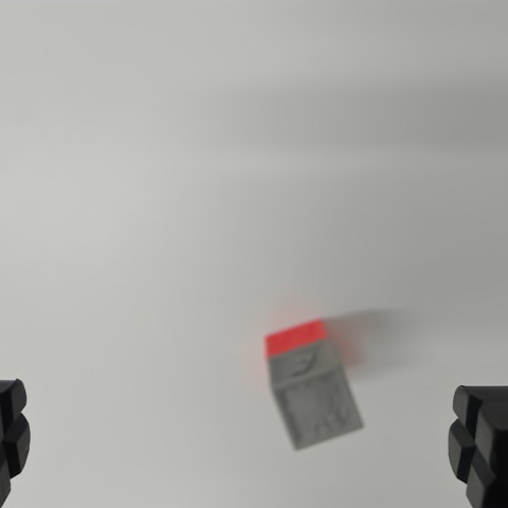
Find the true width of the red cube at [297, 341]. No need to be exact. 52 mm
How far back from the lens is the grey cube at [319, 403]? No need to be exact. 388 mm
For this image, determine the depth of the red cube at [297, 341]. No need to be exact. 456 mm
